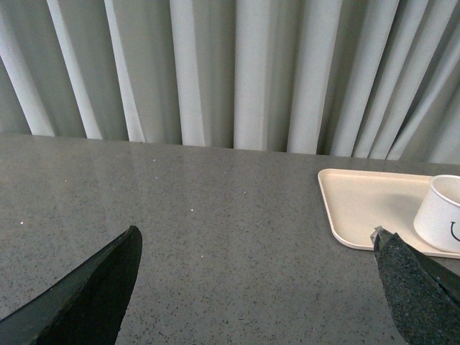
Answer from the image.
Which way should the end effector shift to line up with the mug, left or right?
right
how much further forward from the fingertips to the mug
around 235mm
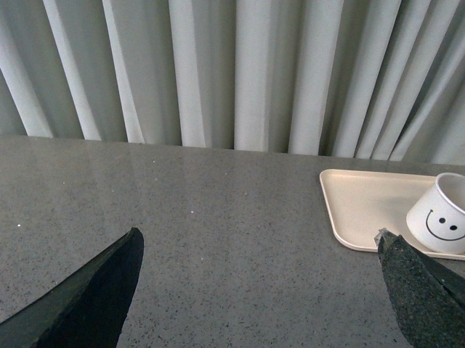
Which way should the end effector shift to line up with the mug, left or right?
right
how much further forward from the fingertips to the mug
around 240mm
